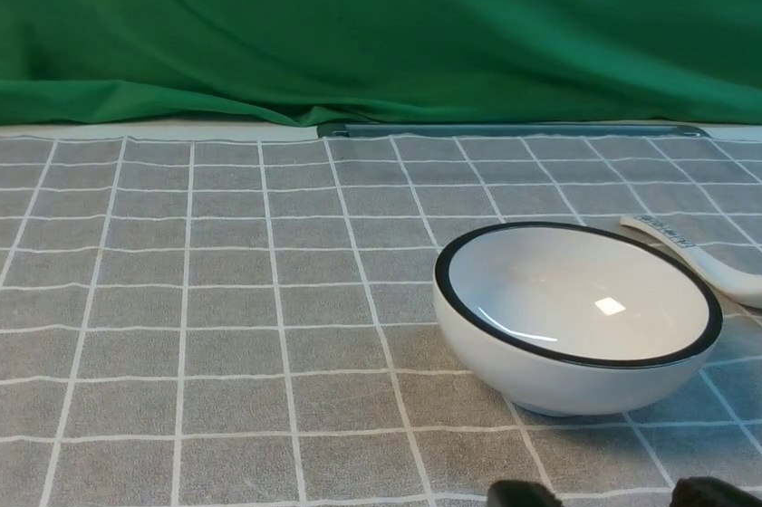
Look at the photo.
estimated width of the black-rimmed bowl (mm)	109
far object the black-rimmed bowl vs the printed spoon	printed spoon
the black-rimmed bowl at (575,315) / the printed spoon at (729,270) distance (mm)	136
